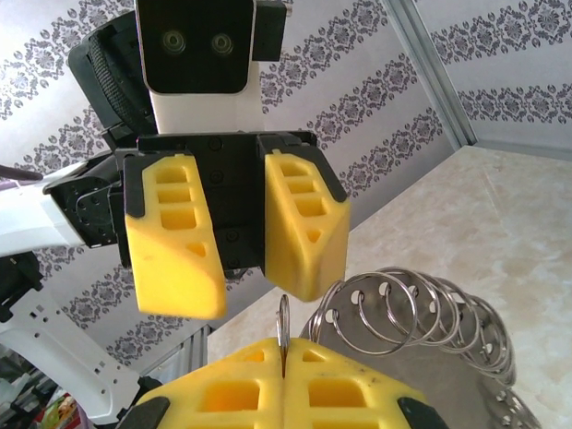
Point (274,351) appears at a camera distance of 3 in.
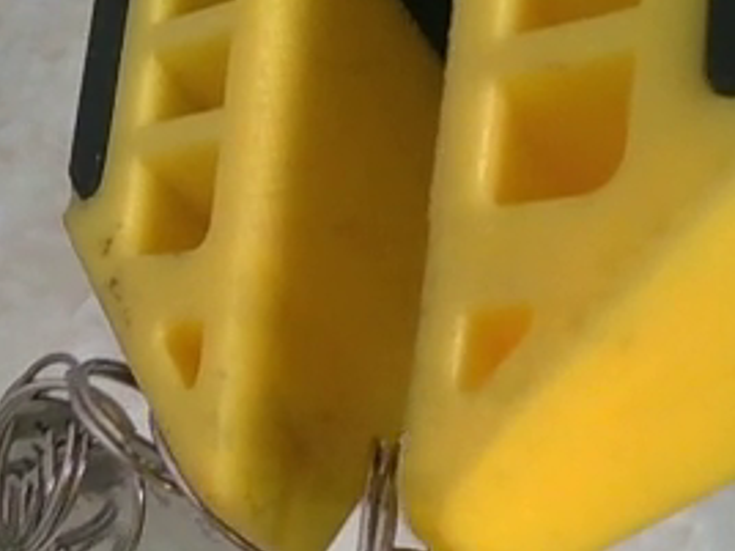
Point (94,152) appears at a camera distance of 4 in.
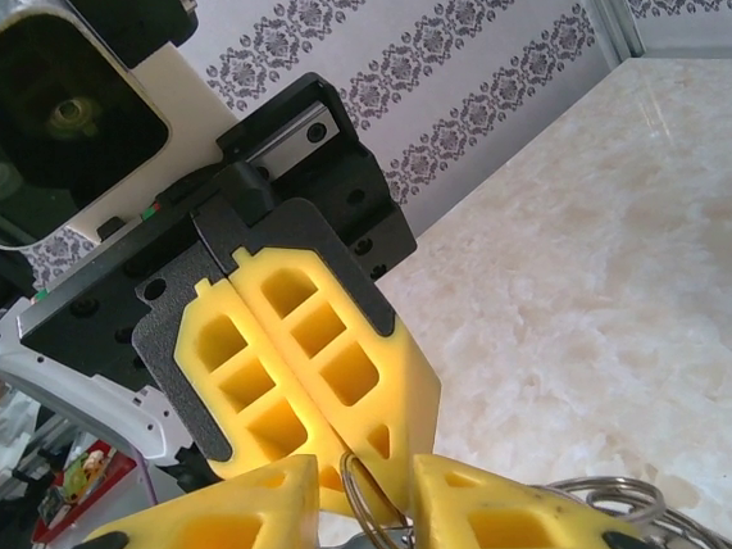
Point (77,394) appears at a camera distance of 17 in.
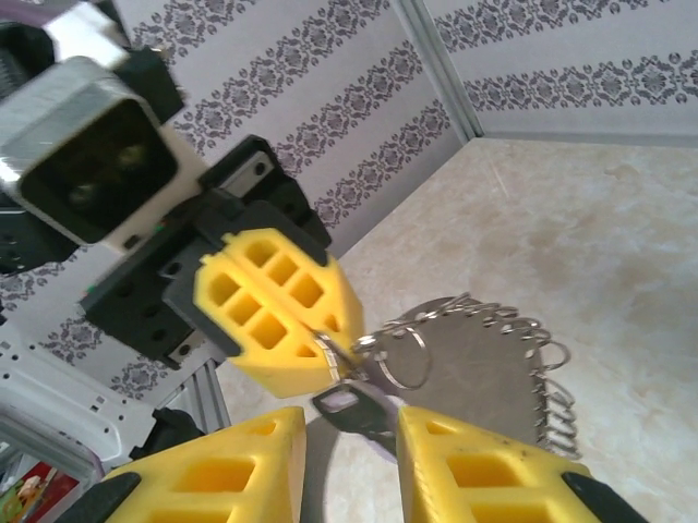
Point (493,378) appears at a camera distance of 6 in.
